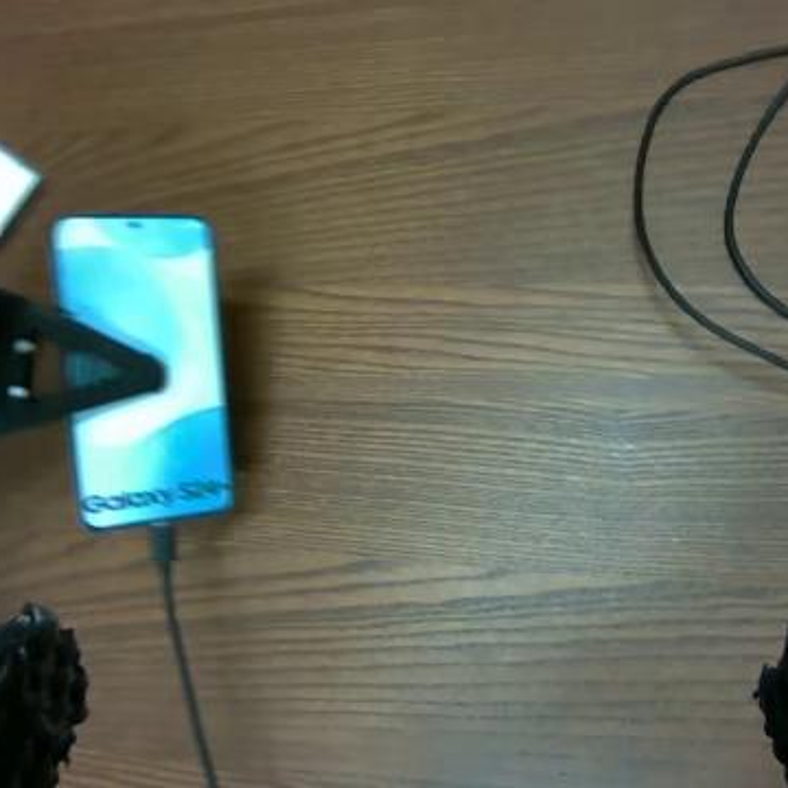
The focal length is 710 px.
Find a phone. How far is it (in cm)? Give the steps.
Pixel: (134, 261)
Opposite edges: (130, 216), (156, 521)
Apparent span = √((156 − 130)² + (521 − 216)²) = 306 px
Actual span ≈ 15.7 cm
Distance from the camera = focal length × actual span / apparent span = 710 × 15.7 / 306 = 36.4 cm
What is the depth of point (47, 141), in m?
0.521
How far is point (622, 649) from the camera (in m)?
0.372
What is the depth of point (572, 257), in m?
0.425
